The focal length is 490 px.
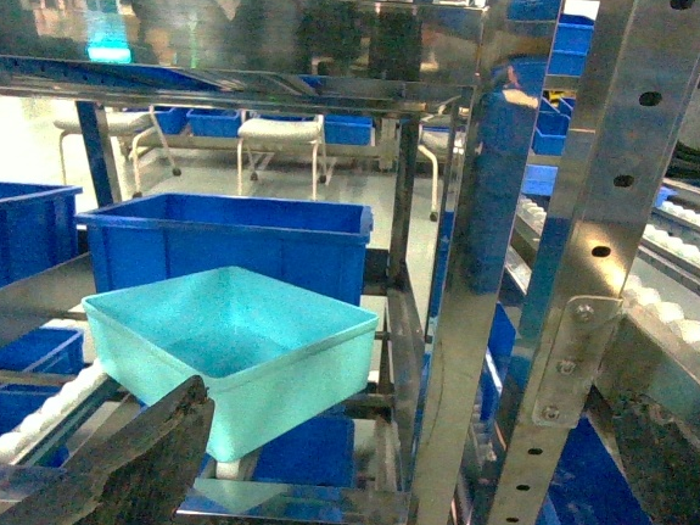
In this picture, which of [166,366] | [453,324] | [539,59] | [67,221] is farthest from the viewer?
[67,221]

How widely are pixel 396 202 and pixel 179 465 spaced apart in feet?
3.319

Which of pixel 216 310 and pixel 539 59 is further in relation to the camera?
pixel 216 310

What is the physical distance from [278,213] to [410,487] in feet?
2.706

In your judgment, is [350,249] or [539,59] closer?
[539,59]

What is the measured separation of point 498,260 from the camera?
32.3cm

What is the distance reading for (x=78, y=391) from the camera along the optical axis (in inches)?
24.79

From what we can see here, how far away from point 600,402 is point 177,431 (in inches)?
14.57

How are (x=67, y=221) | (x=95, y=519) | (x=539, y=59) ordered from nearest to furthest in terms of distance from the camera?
1. (x=95, y=519)
2. (x=539, y=59)
3. (x=67, y=221)

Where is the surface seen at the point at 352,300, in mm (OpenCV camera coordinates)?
(5, 65, 840)

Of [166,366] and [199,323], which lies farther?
[199,323]

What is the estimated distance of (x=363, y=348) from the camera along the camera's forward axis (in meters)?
0.623

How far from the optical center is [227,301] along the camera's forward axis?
829 mm

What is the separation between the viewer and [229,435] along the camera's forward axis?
488 millimetres

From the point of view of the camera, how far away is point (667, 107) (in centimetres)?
27.7

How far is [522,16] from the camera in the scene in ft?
0.839

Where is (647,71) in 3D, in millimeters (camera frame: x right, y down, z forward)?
(166, -107, 270)

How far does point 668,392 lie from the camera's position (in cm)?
28.4

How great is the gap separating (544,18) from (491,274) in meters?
0.154

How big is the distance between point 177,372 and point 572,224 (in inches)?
15.83

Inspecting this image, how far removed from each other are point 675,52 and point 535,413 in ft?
0.881

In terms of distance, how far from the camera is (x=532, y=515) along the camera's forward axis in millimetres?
447

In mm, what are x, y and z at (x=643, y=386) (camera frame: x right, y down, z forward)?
(193, 82, 309)
